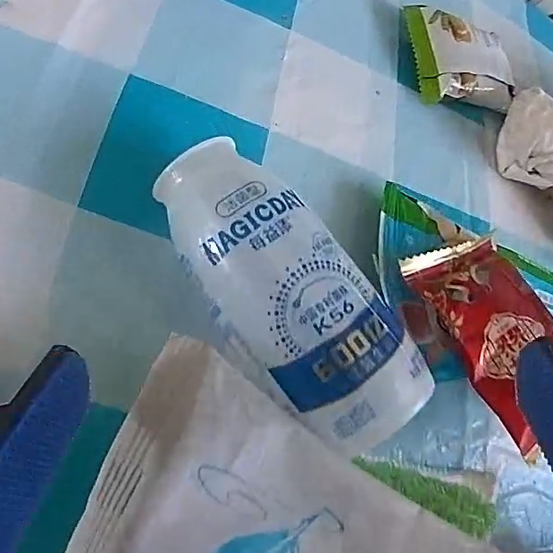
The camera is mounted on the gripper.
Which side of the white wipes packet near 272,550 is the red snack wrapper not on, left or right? left
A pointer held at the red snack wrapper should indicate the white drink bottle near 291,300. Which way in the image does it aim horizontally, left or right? left
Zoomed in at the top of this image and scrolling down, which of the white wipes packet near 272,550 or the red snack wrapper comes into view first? the red snack wrapper
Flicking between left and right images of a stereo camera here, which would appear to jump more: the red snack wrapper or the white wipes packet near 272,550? the white wipes packet
